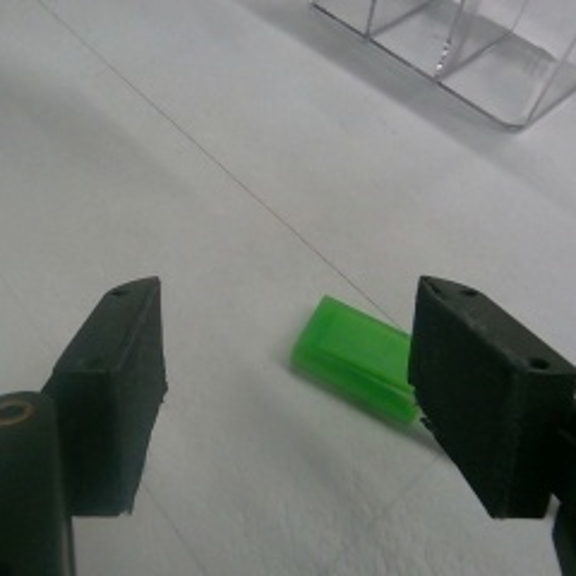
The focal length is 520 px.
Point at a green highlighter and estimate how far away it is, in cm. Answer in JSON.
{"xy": [349, 351], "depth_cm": 15.1}
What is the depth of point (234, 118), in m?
0.222
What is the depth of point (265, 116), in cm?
22.3
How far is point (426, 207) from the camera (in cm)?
19.6
